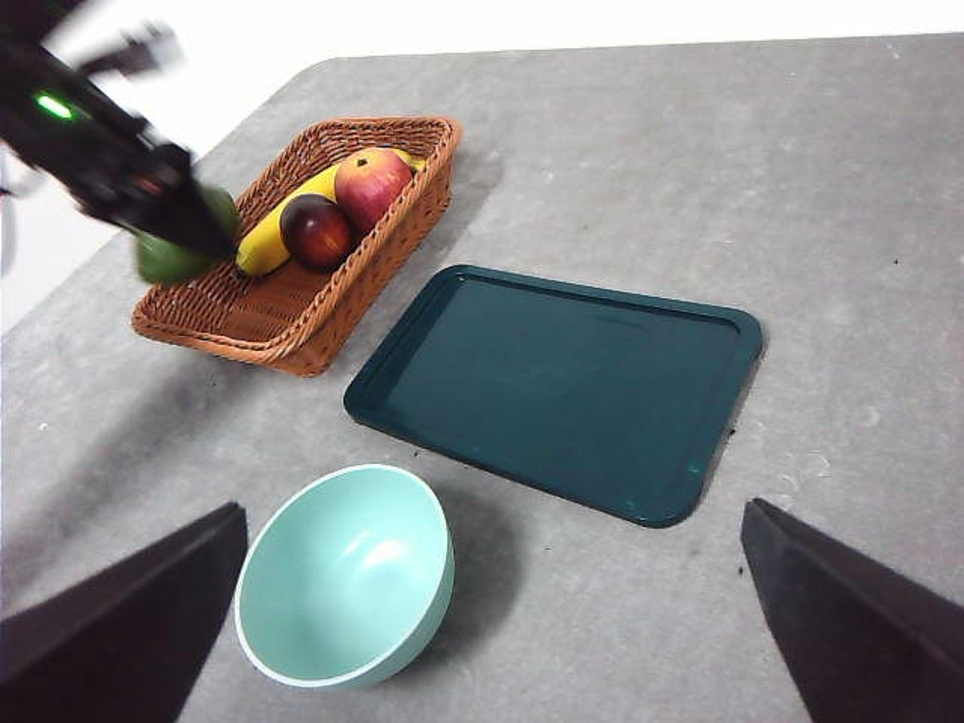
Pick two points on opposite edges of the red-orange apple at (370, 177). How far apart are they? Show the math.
Real size: about 6.7 cm
Edge pixels: (344, 210), (394, 149)
Apparent size = sqrt((394 - 344)^2 + (210 - 149)^2) = 79 px
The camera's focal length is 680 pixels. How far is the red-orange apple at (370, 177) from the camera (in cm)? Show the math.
Distance from the camera = focal length * real size / apparent size = 680 * 6.7 / 79 = 57.7 cm
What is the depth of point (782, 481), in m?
0.371
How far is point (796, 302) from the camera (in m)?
0.447
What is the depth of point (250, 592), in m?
0.371
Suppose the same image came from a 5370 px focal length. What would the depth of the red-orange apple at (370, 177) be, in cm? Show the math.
Distance from the camera = focal length * real size / apparent size = 5370 * 6.7 / 79 = 455.4 cm
